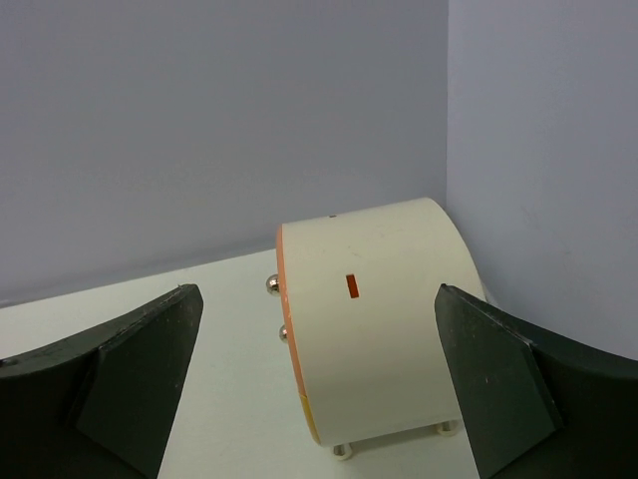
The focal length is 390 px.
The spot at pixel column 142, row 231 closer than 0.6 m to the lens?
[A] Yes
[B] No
B
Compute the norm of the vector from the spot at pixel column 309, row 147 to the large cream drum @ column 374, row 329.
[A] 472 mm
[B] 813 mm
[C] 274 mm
A
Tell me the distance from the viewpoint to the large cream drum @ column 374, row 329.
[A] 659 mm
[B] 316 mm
B
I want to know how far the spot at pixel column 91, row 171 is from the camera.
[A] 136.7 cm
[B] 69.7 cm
B
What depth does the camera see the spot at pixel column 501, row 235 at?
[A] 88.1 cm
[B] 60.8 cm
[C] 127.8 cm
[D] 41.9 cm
B
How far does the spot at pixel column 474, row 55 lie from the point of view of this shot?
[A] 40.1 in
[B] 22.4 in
B
